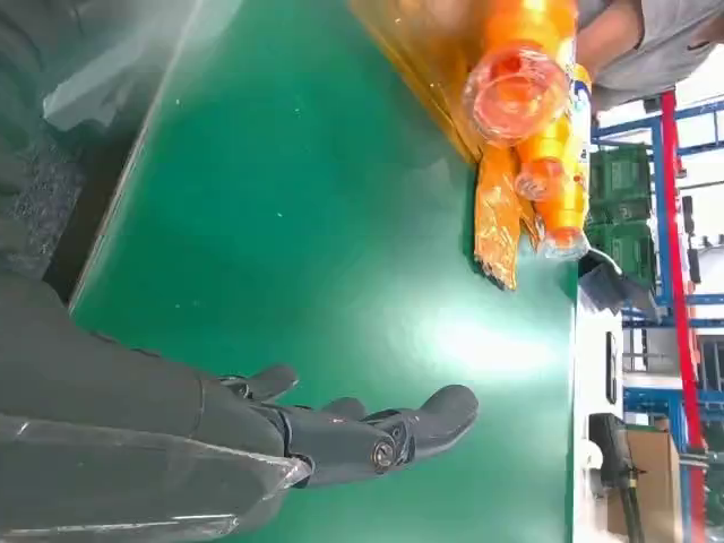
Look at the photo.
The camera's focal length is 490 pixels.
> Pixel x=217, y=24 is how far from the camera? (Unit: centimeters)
25.2cm
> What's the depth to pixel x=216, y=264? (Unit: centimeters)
24.0cm
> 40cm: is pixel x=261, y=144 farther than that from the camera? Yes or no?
no
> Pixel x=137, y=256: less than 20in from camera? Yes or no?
yes
